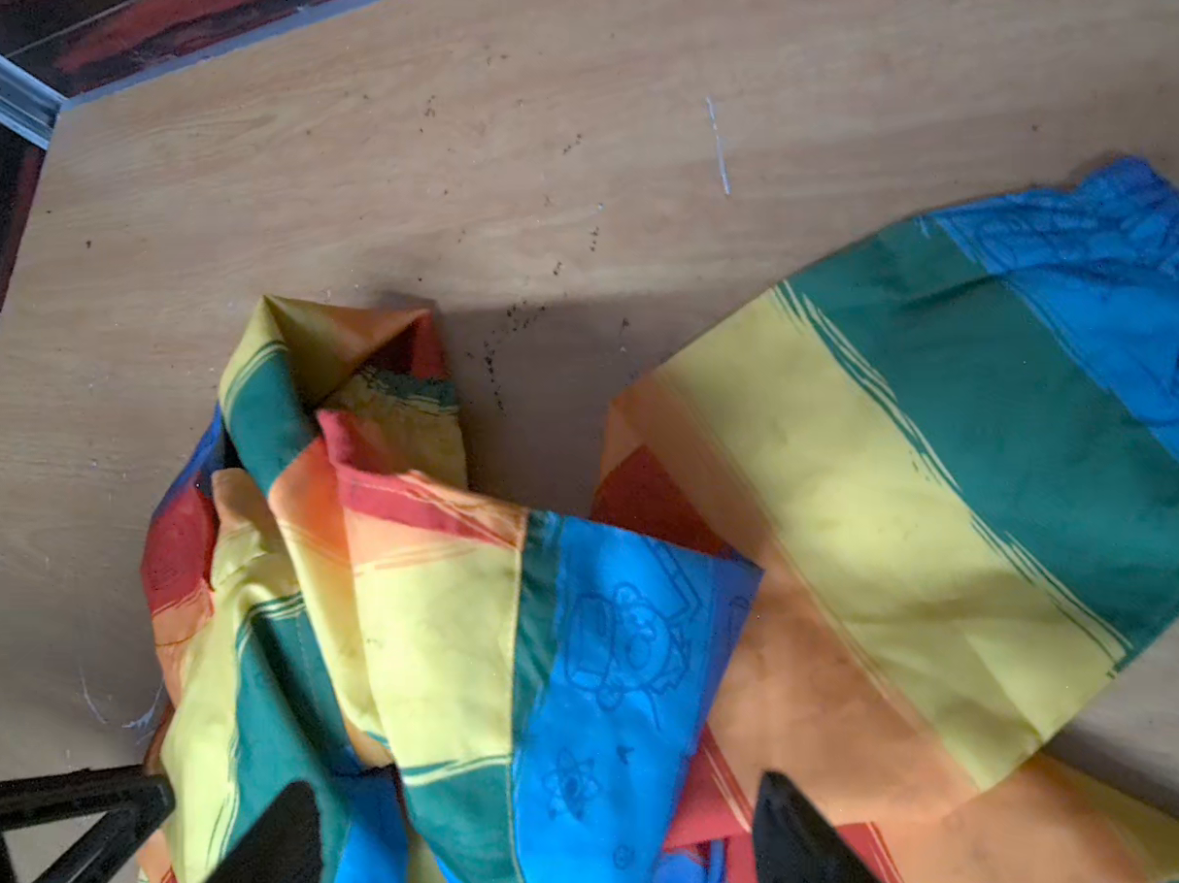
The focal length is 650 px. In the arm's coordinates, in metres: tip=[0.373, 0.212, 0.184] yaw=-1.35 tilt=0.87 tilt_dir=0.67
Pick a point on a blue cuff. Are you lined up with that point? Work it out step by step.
Blue cuff: at (1149, 287)
Going straight down, the gripper lands at: (695, 735)
Error right in the picture ≈ 0.146 m
Error up in the picture ≈ 0.130 m
Picture right, in the arm's axes = (cos(yaw), sin(yaw)) = (cos(-1.35), sin(-1.35)) = (0.219, -0.976)
Picture up, in the arm's axes = (-sin(yaw), cos(yaw)) = (0.976, 0.219)
Move = error right * picture right + error up * picture up = 0.146 * (0.219, -0.976) + 0.130 * (0.976, 0.219) = (0.159, -0.114) m
New position = tip + move = (0.373, 0.212) + (0.159, -0.114) = (0.532, 0.098) m
Distance to move = sqrt(0.159^2 + (-0.114)^2) = 0.196 m
Lined up (within 0.02 m)? 0.196 >= 0.02, so no
